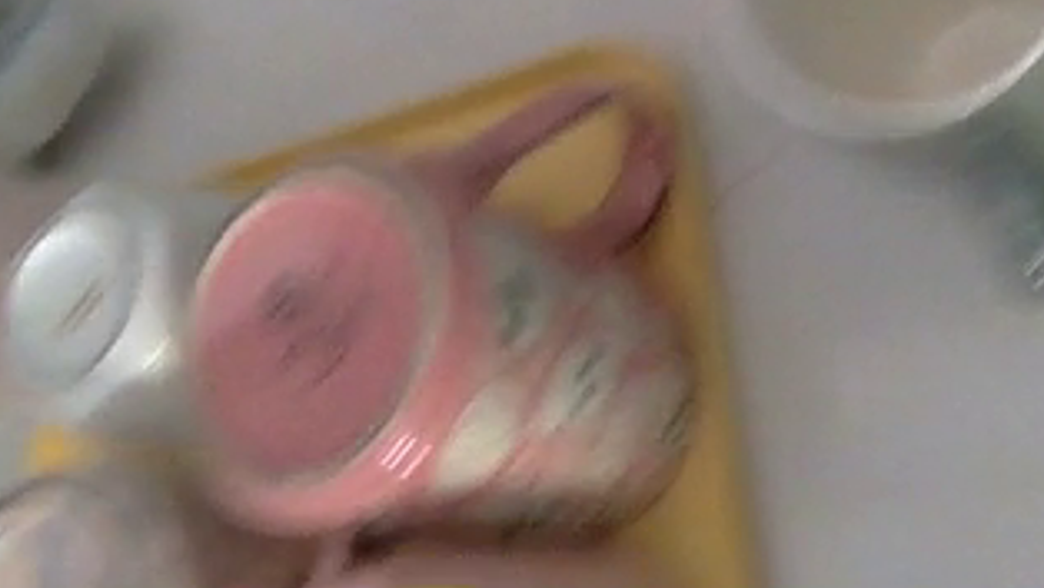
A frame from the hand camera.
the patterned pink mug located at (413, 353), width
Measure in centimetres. 8.3 cm.
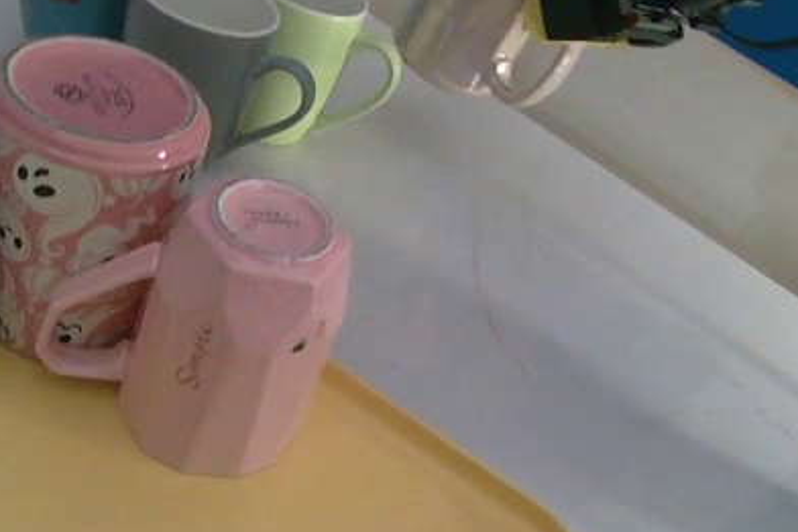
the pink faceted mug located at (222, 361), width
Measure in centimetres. 12.4 cm.
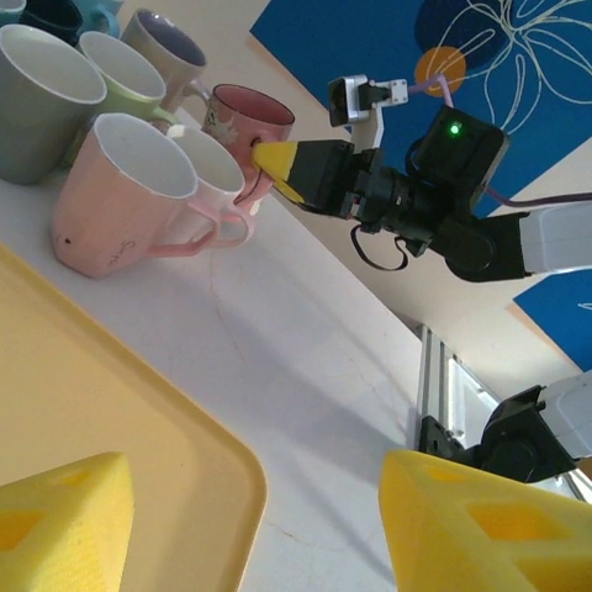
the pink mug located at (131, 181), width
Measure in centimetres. 11.4 cm.
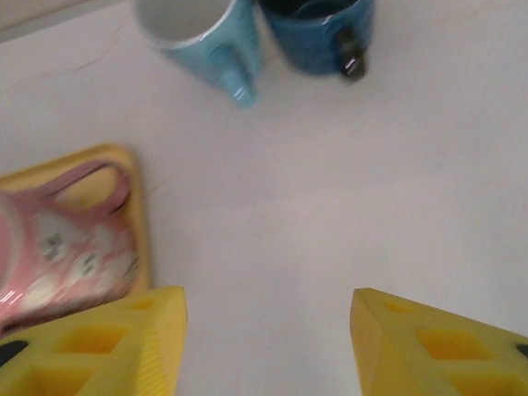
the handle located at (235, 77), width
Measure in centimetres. 2.0 cm.
